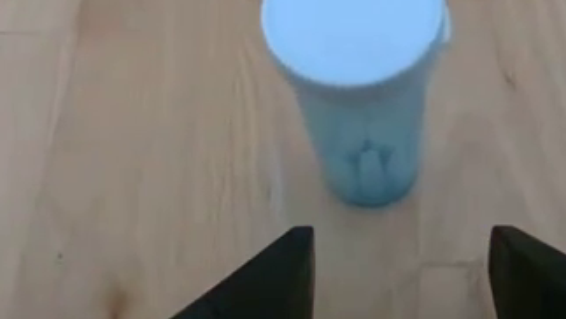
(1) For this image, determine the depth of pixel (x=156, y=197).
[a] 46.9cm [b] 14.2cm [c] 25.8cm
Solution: b
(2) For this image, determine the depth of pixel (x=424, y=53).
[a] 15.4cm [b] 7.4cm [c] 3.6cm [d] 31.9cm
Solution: b
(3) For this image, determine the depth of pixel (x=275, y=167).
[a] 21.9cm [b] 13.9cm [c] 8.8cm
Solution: b
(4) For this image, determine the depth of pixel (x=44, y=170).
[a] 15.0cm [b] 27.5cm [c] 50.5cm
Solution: a
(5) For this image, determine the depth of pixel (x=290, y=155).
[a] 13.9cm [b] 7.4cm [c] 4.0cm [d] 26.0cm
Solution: a
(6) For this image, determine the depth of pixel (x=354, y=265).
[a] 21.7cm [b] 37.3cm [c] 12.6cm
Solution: c
